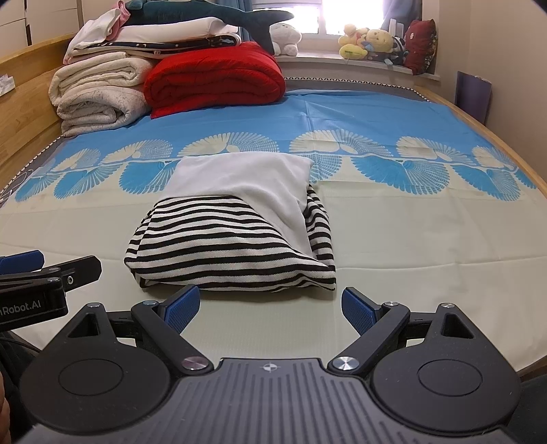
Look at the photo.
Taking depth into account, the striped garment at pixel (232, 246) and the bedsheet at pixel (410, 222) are 317 mm apart.
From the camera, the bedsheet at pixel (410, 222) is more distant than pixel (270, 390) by 362 mm.
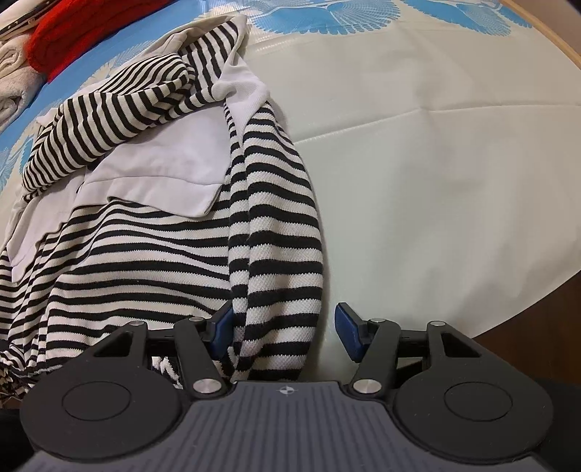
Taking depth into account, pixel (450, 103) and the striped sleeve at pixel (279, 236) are 236 mm apart.
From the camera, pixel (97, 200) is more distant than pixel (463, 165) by 35 mm.
